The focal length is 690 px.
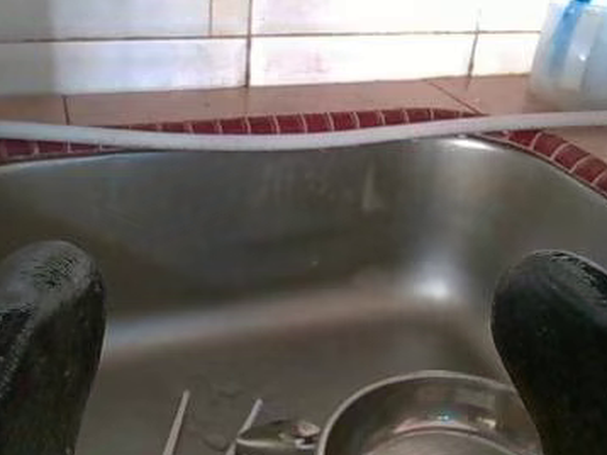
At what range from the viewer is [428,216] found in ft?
1.655

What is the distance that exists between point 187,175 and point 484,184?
20.9 cm

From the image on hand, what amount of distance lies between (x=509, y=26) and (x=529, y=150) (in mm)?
159

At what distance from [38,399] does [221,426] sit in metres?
0.365

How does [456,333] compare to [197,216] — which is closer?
[197,216]

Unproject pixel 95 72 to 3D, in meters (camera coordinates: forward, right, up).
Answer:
(0.464, -0.146, 0.108)

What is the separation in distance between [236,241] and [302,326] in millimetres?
85

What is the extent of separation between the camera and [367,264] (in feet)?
1.698

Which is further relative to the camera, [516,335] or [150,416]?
[150,416]

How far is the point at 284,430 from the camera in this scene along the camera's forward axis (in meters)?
0.415

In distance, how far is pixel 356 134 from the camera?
17.70 inches

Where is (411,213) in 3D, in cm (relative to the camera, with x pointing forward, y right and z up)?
(50.3, 7.7, 1.0)

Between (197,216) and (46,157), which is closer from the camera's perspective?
(46,157)

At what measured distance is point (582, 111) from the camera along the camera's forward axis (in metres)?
0.489

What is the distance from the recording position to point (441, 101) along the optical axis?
51.9 centimetres

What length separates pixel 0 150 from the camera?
38.4 cm

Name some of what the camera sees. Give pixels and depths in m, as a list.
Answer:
- white hose (268, 141): 0.432 m

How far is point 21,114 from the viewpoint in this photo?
1.390ft
